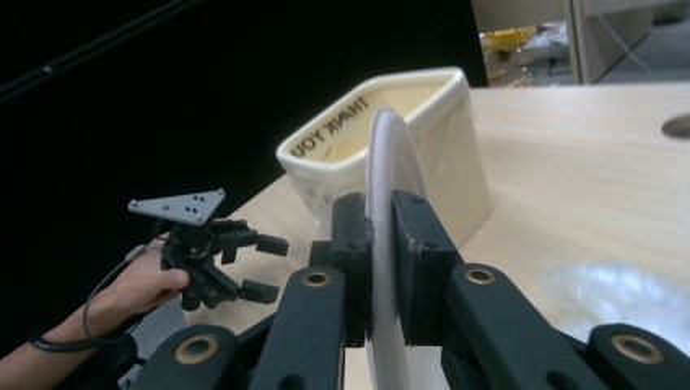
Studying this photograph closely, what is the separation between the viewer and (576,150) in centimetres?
38.9

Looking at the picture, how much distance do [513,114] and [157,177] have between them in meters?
1.140

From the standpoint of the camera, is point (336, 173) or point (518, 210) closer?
point (336, 173)

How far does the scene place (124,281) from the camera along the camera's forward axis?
0.390 meters

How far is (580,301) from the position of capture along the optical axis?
0.262 meters

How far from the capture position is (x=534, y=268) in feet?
0.980

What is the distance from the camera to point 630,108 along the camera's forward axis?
15.87 inches

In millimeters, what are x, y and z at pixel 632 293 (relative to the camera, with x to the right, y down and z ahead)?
(205, 70, 250)

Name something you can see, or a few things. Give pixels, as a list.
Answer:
- plate (391,155)

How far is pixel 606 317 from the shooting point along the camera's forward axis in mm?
246

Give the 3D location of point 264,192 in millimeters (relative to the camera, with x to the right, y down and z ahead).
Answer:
(-156, -5, 690)

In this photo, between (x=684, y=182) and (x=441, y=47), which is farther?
(x=441, y=47)

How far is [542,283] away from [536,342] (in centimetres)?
27.2

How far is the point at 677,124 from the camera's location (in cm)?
36.1

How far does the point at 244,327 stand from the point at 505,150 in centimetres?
38.5

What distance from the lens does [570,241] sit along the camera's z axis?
305 mm

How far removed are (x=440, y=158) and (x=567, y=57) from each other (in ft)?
6.967

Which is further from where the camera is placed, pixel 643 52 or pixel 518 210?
pixel 643 52
